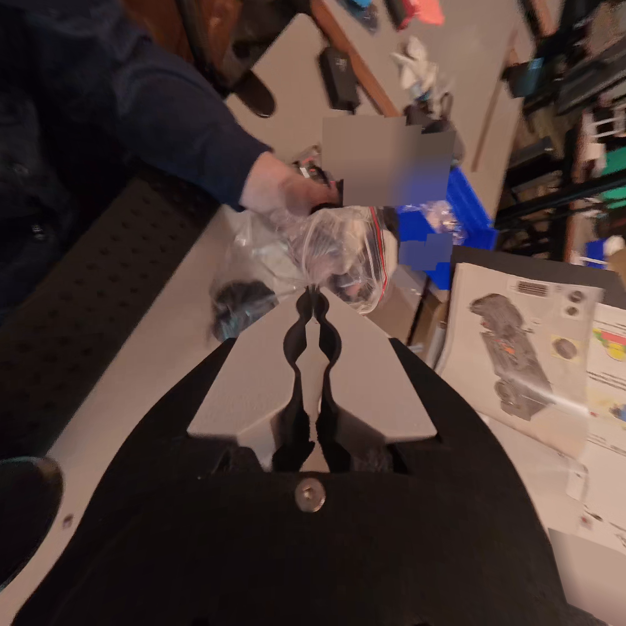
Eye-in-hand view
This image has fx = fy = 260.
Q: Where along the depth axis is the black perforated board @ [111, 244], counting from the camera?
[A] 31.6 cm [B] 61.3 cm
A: [A]
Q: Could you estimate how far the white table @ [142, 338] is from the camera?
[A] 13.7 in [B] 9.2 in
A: [A]
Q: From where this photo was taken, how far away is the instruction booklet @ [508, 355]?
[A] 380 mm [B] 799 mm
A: [A]
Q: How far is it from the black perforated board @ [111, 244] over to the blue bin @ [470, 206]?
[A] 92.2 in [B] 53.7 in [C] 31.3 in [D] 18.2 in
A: [C]
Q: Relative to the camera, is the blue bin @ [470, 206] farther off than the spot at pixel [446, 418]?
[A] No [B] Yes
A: [B]
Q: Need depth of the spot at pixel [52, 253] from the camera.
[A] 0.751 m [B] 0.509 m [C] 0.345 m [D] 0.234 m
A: [C]
